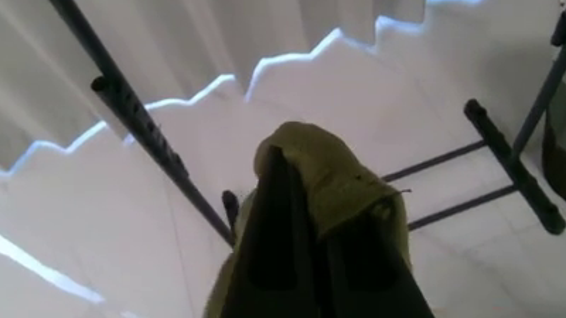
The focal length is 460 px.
is pixel x=162, y=82 closer than 73 cm to the camera
Write 1 for yes and 0 for no. Answer: 0
Calculate the distance from pixel x=174, y=48 to pixel x=266, y=4. (Unit: cm) Tell me briefly. Answer: distance from pixel x=174, y=48 to pixel x=266, y=4 is roughly 29 cm
What is the depth value of pixel x=266, y=4? (Unit: cm) Tell me briefly. Answer: The distance between the lens and pixel x=266, y=4 is 130 cm.
What is the distance between the camera and pixel x=445, y=102? (Unit: cm) Tell me briefly. Answer: Pixel x=445, y=102 lies at roughly 133 cm from the camera.
Give me the depth of pixel x=470, y=60. (Unit: cm) Tell me briefly. Answer: Pixel x=470, y=60 is at a depth of 138 cm.
What's the depth of pixel x=174, y=48 in this frame? (Unit: cm) Answer in a sentence. Answer: From the look of it, pixel x=174, y=48 is 130 cm from the camera.
